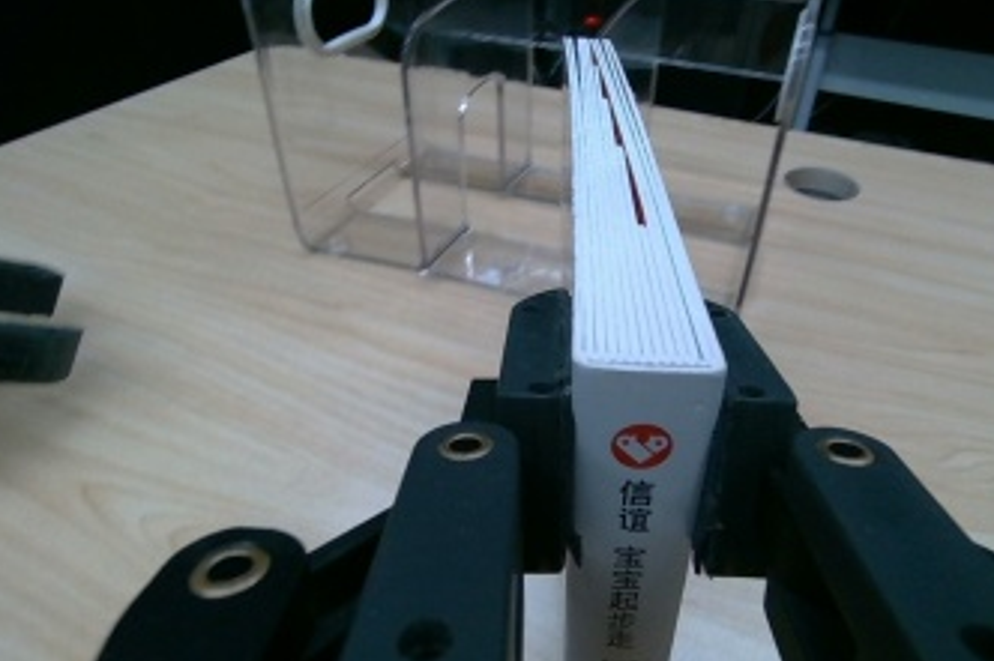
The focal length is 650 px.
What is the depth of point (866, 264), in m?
0.36
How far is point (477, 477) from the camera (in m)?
0.07
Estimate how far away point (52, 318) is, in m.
0.32
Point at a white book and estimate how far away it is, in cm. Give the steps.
Pixel: (648, 360)
Edges: (574, 362), (724, 361)
Span in the image = √((724 - 574)² + (362 - 361)²) = 150 px
Real span ≈ 1.7 cm
Distance = focal length × real span / span in the image = 650 × 1.7 / 150 = 7.4 cm
